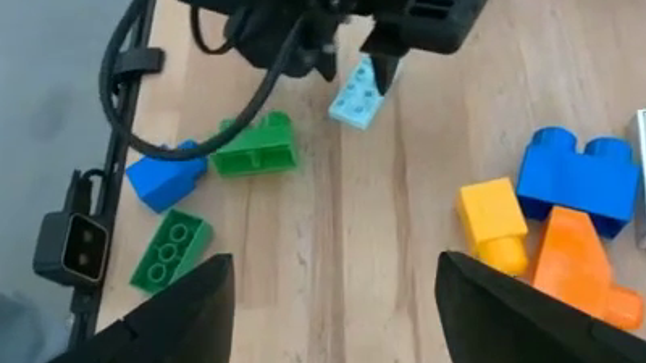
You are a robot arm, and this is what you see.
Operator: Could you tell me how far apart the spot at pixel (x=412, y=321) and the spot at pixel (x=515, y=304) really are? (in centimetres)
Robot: They're about 26.8 cm apart.
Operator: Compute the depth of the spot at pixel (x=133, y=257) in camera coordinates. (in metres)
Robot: The camera is 0.393 m from the spot at pixel (x=133, y=257).
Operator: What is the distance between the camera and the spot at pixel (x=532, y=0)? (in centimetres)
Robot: It's roughly 42.9 cm from the lens.
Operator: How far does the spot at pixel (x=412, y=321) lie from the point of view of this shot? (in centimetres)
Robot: Close to 33.7 cm.
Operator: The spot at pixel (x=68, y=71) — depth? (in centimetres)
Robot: The spot at pixel (x=68, y=71) sits about 167.3 cm away.
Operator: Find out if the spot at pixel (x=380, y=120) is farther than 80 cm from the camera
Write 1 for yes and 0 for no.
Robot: 0
